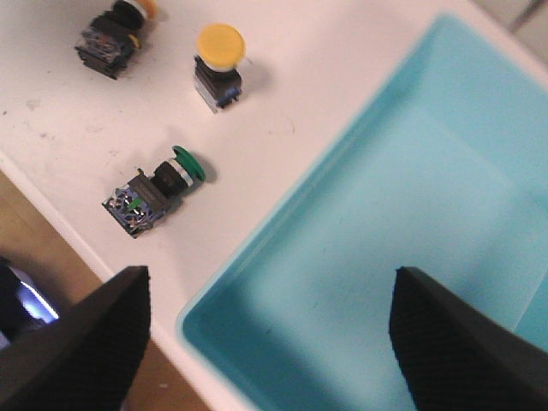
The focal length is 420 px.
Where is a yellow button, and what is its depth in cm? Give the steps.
Position in the image: (221, 46)
Edge pixels: (204, 28), (237, 62)
Size in pixels = sqrt((237 - 204)^2 + (62 - 28)^2) = 47 px
Physical size ≈ 3.6 cm
Depth = focal length * physical size / size in pixels = 420 * 3.6 / 47 = 32.2 cm
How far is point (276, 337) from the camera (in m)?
0.336
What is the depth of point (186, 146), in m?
0.370
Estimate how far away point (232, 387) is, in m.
0.236
